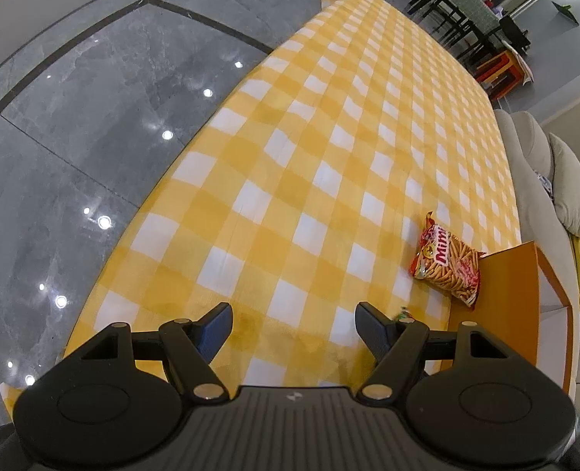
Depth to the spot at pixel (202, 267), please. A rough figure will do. 19 cm
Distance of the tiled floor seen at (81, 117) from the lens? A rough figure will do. 54 cm
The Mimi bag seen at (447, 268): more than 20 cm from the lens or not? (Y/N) Y
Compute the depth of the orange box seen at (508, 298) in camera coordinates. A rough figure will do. 22 cm
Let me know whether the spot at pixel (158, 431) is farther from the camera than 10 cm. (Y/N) N
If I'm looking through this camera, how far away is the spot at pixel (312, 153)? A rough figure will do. 26 cm
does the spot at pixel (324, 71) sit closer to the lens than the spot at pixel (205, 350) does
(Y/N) N
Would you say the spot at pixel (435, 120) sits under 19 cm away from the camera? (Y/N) N
